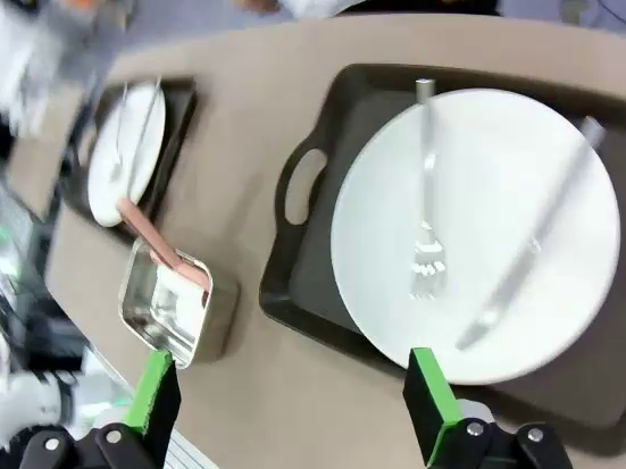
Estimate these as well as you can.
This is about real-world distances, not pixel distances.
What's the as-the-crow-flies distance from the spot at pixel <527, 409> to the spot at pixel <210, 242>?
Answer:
42.7 centimetres
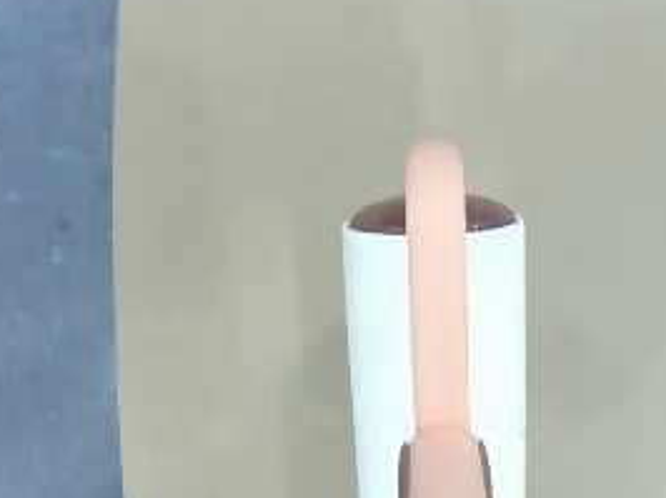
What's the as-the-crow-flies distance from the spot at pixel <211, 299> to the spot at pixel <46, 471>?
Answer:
93.1 centimetres
